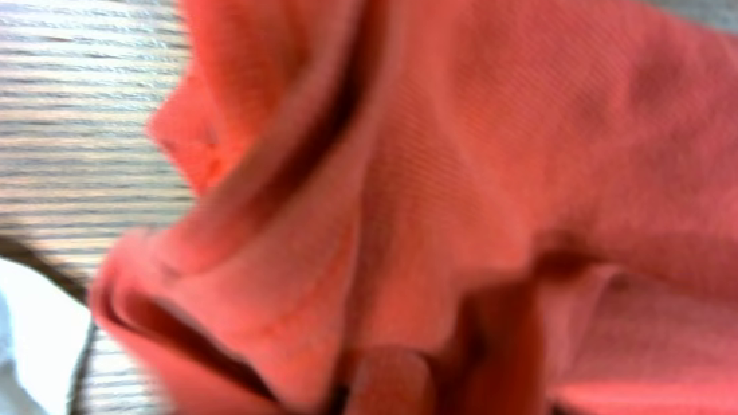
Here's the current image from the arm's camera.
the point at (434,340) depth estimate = 0.084 meters
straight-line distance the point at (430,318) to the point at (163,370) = 0.052 meters
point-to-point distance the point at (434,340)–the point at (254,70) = 0.059 meters
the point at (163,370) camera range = 0.081 meters
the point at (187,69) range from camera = 0.075 meters
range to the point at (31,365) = 0.086 meters
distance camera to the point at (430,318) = 0.085 meters
